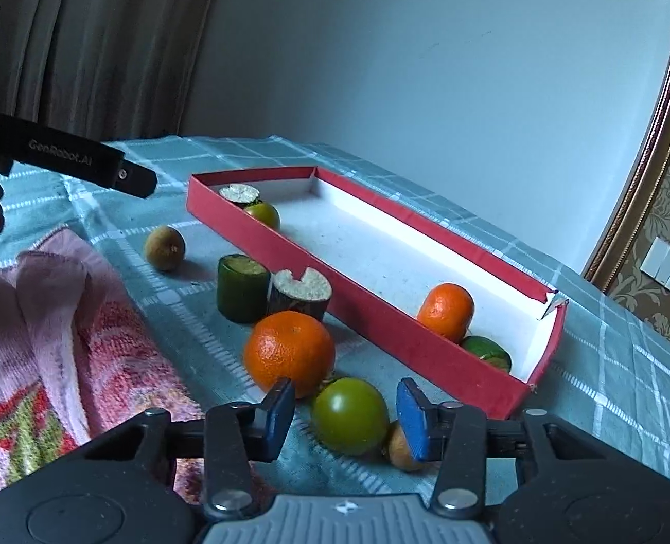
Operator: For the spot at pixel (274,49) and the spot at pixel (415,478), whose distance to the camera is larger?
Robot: the spot at pixel (274,49)
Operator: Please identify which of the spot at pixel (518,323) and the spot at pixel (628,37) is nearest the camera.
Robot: the spot at pixel (518,323)
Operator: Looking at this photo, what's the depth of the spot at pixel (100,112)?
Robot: 34.6 inches
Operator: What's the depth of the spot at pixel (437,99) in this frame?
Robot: 33.2 inches
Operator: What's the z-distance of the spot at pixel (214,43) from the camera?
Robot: 39.1 inches
